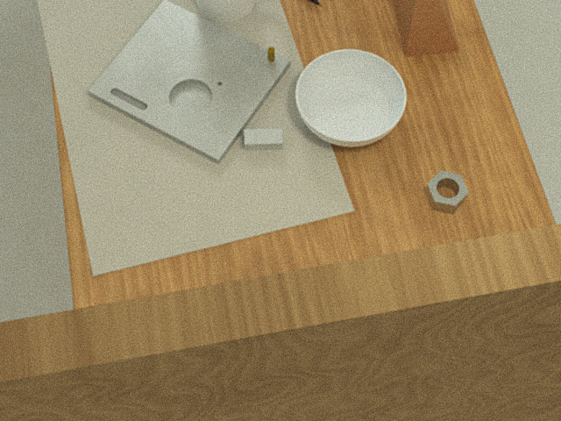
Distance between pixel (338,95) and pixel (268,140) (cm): 10.4
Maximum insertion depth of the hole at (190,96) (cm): 0.7
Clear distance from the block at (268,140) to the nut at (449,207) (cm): 16.3
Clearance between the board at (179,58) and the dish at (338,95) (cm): 3.3
